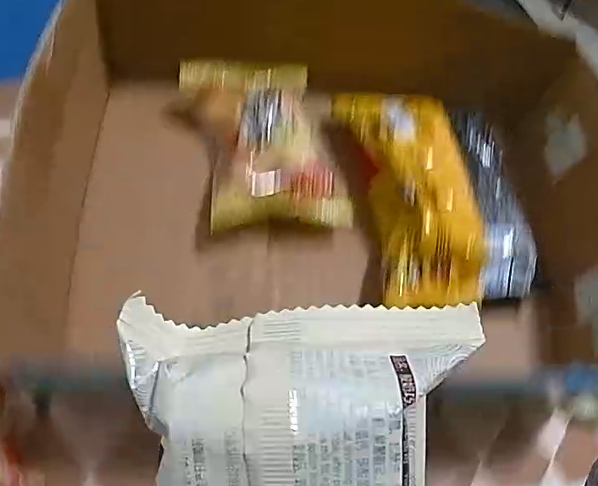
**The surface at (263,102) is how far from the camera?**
360 mm

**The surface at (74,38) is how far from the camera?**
290 mm

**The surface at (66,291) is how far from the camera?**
309 mm

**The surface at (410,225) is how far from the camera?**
328 mm

